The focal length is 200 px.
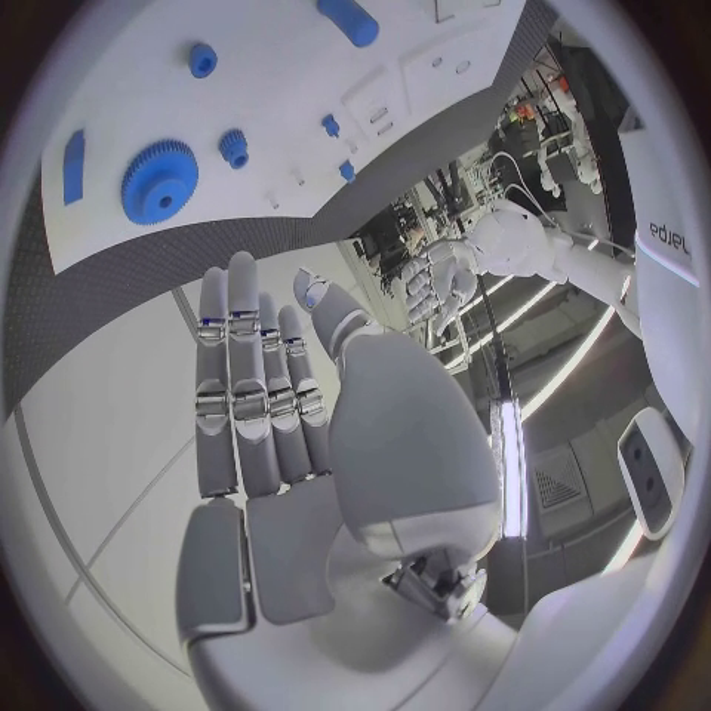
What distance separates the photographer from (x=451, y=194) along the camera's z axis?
25.45 inches

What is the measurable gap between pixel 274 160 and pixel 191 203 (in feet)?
0.312

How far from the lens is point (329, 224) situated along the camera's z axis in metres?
0.503

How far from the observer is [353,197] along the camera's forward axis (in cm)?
41.8

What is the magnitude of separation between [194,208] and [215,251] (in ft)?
0.380

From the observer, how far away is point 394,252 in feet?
5.845

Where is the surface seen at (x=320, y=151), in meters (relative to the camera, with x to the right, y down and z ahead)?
(-0.036, -0.207, 0.202)

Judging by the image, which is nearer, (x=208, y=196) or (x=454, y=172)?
(x=208, y=196)

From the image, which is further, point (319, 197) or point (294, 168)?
point (319, 197)

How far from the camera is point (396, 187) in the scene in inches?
19.75

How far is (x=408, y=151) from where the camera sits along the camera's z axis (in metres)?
0.321

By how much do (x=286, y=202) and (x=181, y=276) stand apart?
7.34 inches

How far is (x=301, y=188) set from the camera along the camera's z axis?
258mm

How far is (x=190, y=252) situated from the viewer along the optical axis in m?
0.206

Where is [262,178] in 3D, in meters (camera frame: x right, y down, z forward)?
(-0.099, -0.165, 0.185)

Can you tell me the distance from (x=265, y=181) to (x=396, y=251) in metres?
1.786

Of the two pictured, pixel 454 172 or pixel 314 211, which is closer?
pixel 314 211
